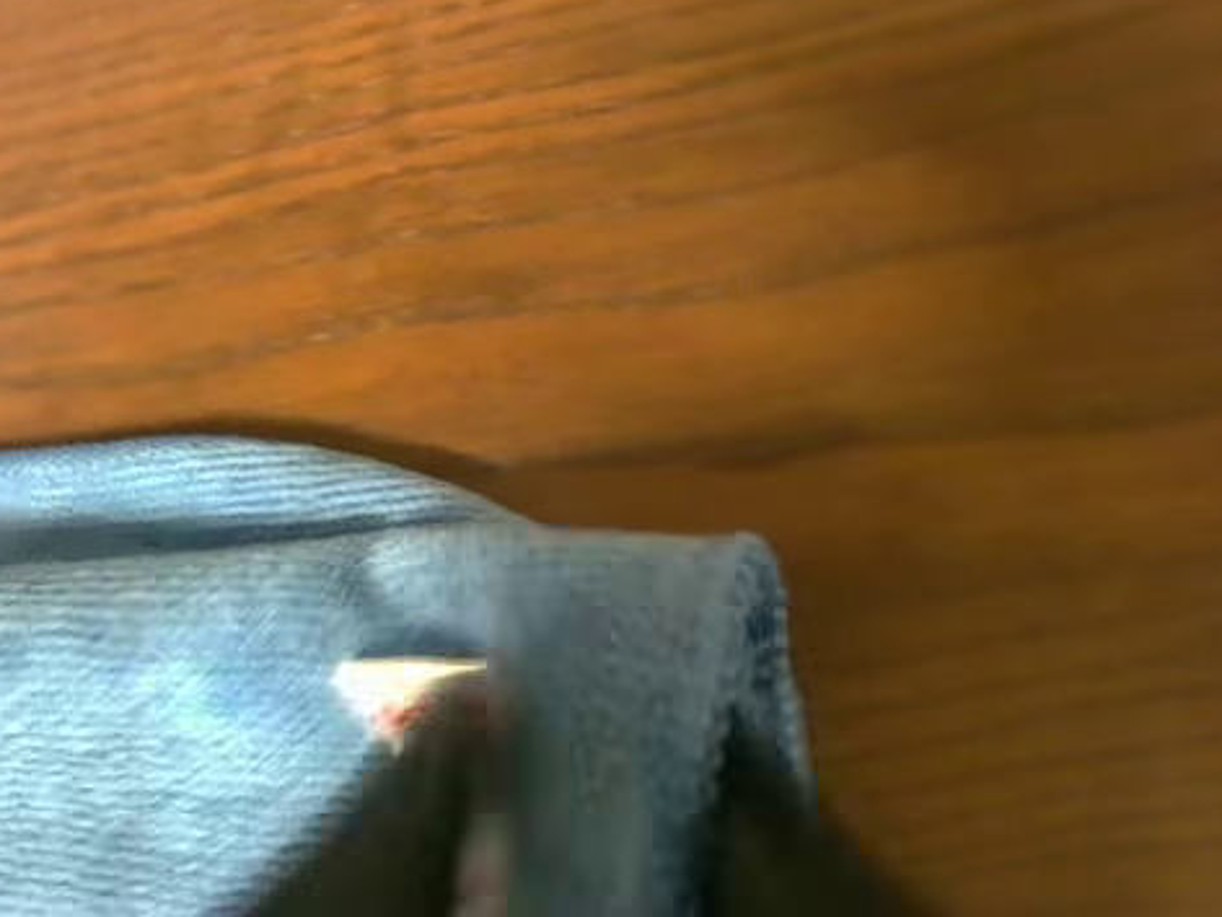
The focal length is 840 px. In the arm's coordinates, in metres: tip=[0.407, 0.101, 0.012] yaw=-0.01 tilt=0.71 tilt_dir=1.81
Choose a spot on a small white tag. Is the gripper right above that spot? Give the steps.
Small white tag: at (410, 682)
Where the gripper would land: (560, 755)
Gap right in the image ≈ -0.021 m
Gap up in the image ≈ 0.008 m
Image right, in the arm's axes = (cos(yaw), sin(yaw)) = (cos(-0.01), sin(-0.01)) = (1.000, -0.010)
Image up, in the arm's axes = (-sin(yaw), cos(yaw)) = (0.010, 1.000)
Move = gap right × image right + gap up × image up = -0.021 × (1.000, -0.010) + 0.008 × (0.010, 1.000) = (-0.021, 0.008) m
New position = tip + move = (0.407, 0.101) + (-0.021, 0.008) = (0.386, 0.109) m
Length of the move = √((-0.021)² + 0.008²) = 0.022 m
Lined up (within 0.02 m)? 0.022 ≥ 0.02, so no
